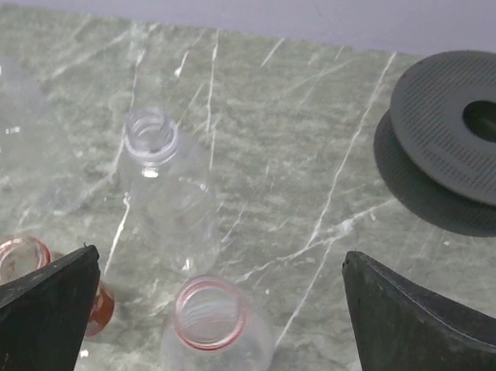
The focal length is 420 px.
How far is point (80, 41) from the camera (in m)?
0.580
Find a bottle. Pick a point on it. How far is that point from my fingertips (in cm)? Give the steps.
Where the fingertips would meet: at (219, 258), depth ≈ 14.9 cm
Bottle: at (166, 183), depth ≈ 27.1 cm
Ahead = object depth − fingertip depth = 27.1 − 14.9 = 12.2 cm
Right of the fingertips ≈ -3.9 cm
Down from the fingertips ≈ -3.3 cm
Straight-line distance = √(ahead² + right² + down²) = √(12.2² + (-3.9)² + (-3.3)²) = 13.2 cm
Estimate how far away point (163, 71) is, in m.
0.548
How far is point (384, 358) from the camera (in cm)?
10.8
